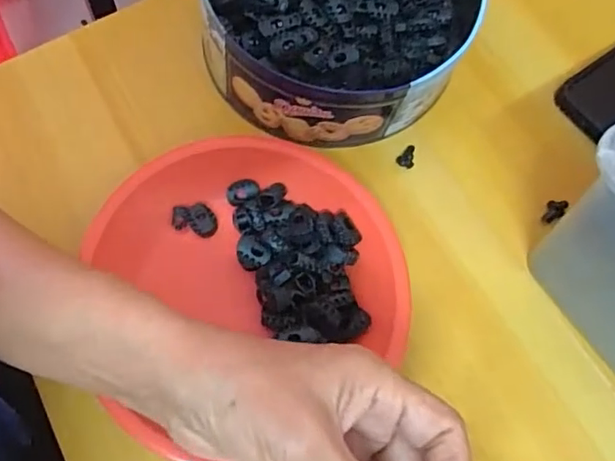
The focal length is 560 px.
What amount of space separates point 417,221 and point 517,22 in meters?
0.18

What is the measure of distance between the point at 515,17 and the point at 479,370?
26.5 cm

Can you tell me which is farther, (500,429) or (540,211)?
(540,211)

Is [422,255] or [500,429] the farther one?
[422,255]

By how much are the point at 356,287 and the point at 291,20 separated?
0.18 m

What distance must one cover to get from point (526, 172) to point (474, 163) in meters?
0.04

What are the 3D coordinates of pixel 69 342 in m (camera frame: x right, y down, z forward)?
(-0.111, 0.052, 0.256)

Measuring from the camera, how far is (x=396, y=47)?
378 mm

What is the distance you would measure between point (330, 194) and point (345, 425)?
0.16m

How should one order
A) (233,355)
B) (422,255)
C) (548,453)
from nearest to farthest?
(233,355)
(548,453)
(422,255)

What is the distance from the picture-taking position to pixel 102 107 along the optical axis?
16.23 inches

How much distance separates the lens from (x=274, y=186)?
37.5 centimetres

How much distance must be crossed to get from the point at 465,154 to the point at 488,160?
16mm

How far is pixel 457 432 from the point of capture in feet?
0.81

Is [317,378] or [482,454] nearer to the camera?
[317,378]

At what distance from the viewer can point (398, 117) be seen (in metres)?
0.37

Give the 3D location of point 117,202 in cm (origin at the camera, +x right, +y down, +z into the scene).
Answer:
(-12.5, -1.9, 35.6)

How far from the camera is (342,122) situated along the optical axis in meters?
0.36

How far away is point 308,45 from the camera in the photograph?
35.7 cm

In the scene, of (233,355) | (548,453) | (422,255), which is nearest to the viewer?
(233,355)

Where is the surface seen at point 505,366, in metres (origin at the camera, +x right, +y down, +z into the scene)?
(0.116, 0.080, 0.361)

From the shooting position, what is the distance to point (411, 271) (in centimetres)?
38.6

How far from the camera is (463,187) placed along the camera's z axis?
39.8 centimetres
